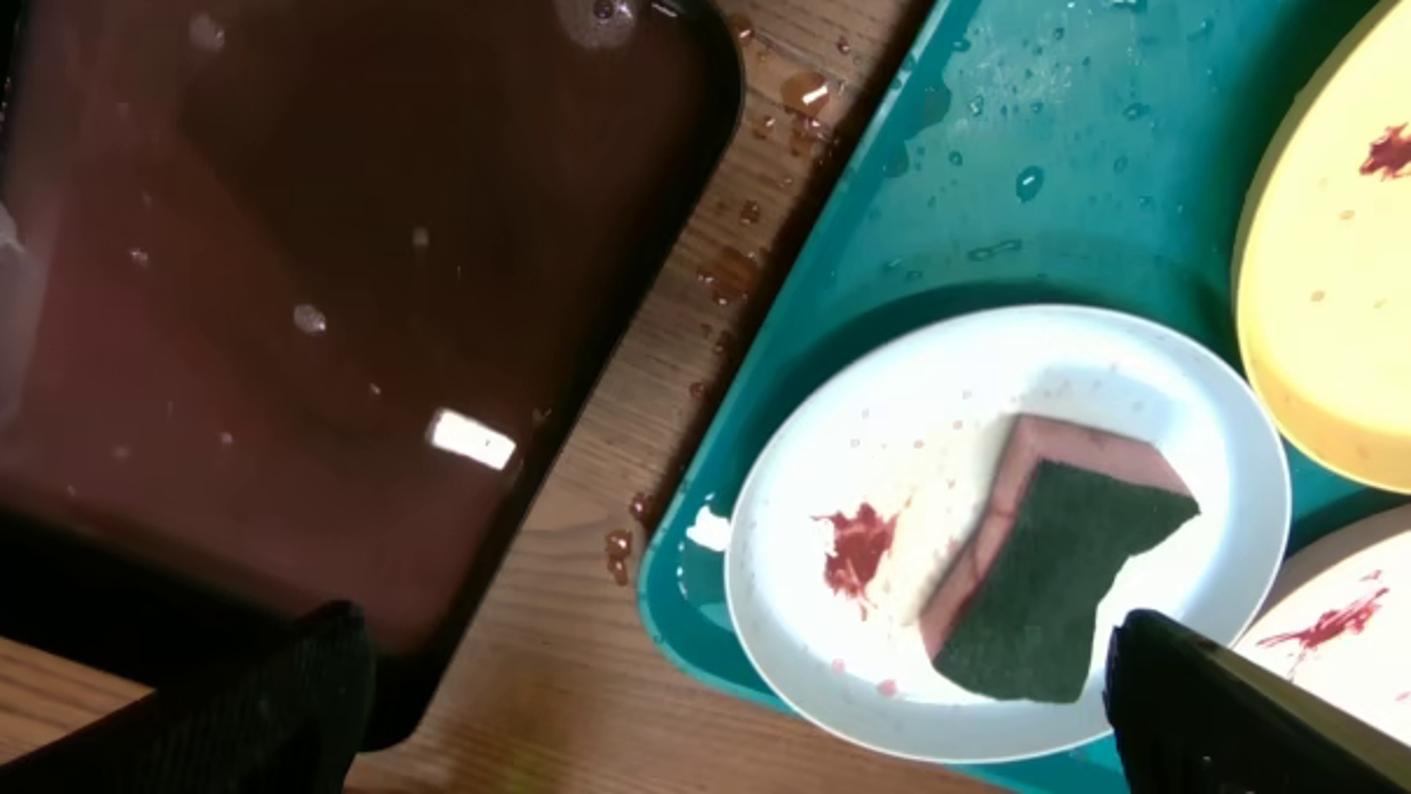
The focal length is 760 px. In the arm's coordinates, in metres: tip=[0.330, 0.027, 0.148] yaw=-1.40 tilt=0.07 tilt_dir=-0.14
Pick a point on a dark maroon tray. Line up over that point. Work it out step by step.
Dark maroon tray: at (356, 164)
Where the gripper would land: (728, 293)
Error right in the picture ~ -0.109 m
Error up in the picture ~ 0.039 m
Picture right, in the arm's axes = (cos(yaw), sin(yaw)) = (cos(-1.40), sin(-1.40)) = (0.170, -0.985)
Picture up, in the arm's axes = (-sin(yaw), cos(yaw)) = (0.985, 0.170)
Move = error right * picture right + error up * picture up = -0.109 * (0.170, -0.985) + 0.039 * (0.985, 0.170) = (0.020, 0.114) m
Target = tip + move = (0.330, 0.027) + (0.020, 0.114) = (0.350, 0.141) m
Distance to move = sqrt(0.020**2 + 0.114**2) = 0.116 m
Lined up before moving (within 0.02 m)? 0.116 >= 0.02, so no
